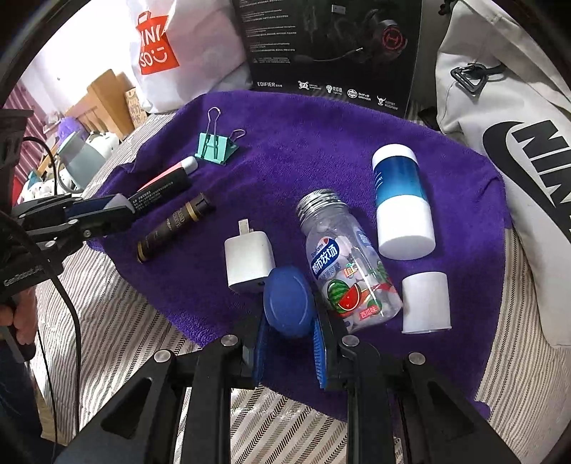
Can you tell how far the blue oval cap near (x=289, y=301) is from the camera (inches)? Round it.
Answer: Roughly 4 in.
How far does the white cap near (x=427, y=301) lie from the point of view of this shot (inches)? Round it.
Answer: Roughly 4 in.
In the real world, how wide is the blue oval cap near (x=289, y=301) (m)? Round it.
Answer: Just about 0.02 m.
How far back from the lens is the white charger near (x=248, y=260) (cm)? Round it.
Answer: The camera is 12 cm from the white charger near (x=248, y=260).
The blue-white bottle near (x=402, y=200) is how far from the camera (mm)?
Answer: Somewhere near 113 mm.
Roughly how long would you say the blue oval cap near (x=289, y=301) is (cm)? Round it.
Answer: Best guess, 3 cm.
